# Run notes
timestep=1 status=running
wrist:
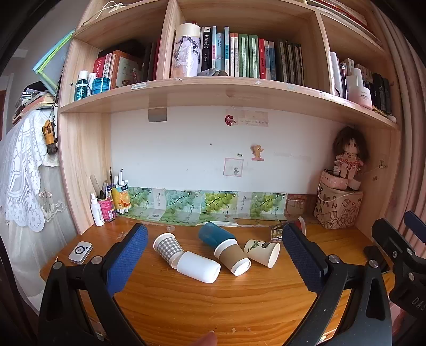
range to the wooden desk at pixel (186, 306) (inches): 10.5
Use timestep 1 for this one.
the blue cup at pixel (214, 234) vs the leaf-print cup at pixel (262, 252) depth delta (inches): 3.3
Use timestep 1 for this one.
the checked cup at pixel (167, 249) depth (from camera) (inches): 14.9
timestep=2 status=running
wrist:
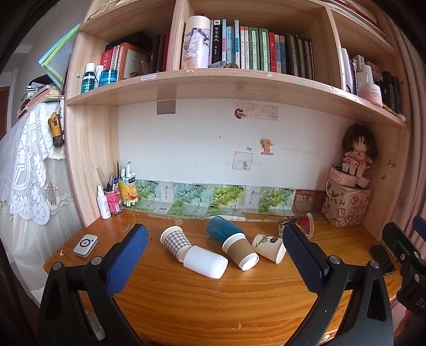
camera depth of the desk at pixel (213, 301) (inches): 10.5
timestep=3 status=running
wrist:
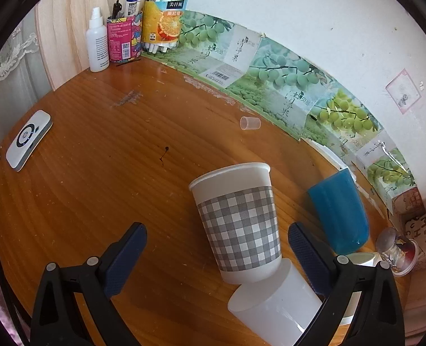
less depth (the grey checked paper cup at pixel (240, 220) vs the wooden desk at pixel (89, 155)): grey checked paper cup
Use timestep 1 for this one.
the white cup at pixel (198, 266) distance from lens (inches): 13.0
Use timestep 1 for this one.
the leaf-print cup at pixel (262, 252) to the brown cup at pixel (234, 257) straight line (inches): 3.0
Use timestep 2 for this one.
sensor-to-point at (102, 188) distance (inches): 21.8
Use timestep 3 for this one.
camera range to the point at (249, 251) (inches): 4.2
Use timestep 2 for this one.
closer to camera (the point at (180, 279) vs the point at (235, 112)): point at (180, 279)
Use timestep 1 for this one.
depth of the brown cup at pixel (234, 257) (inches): 14.3
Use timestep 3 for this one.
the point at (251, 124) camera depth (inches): 8.9
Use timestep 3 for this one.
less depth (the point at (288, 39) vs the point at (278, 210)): point at (278, 210)
